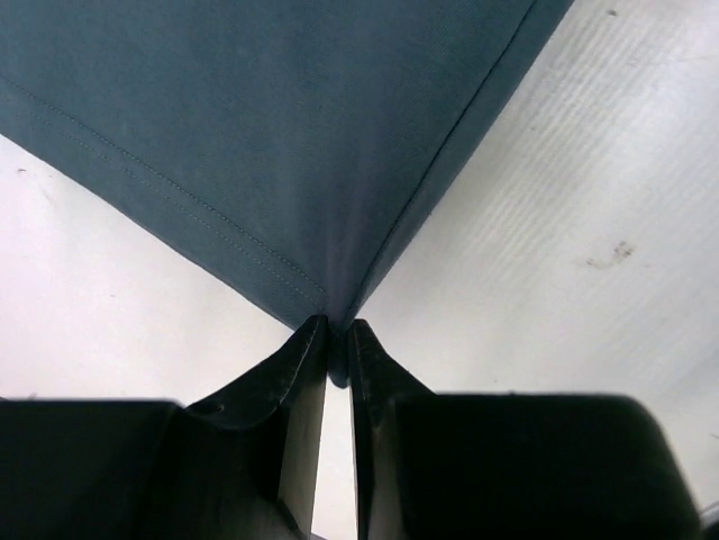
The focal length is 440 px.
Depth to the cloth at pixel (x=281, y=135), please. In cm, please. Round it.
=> Estimated at 17 cm.
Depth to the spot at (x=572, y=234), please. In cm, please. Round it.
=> Estimated at 17 cm.
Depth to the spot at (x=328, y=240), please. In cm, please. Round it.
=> Estimated at 18 cm.
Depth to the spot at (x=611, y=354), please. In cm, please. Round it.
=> Estimated at 20 cm.
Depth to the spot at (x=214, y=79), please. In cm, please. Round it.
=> Estimated at 17 cm.
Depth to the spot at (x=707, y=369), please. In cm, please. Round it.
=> Estimated at 19 cm.
